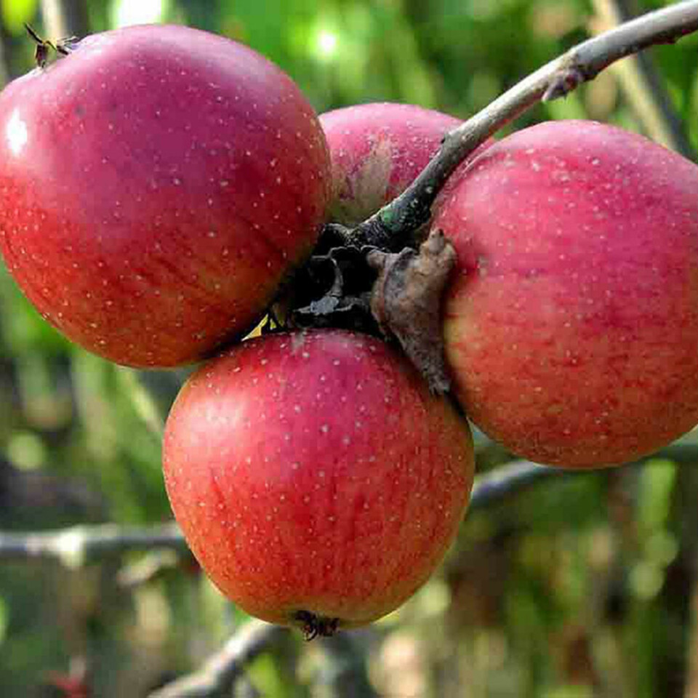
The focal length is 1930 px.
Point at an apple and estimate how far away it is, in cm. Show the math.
Position in the image: (315, 476)
Edge pixels: (180, 393), (442, 557)
Span in pixels = sqrt((442 - 180)**2 + (557 - 393)**2) = 309 px
True span ~ 6.3 cm
Distance = focal length * true span / span in pixels = 1930 * 6.3 / 309 = 39.3 cm
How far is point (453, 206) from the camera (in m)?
0.395
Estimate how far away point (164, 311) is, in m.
0.393
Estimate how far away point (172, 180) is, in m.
0.384
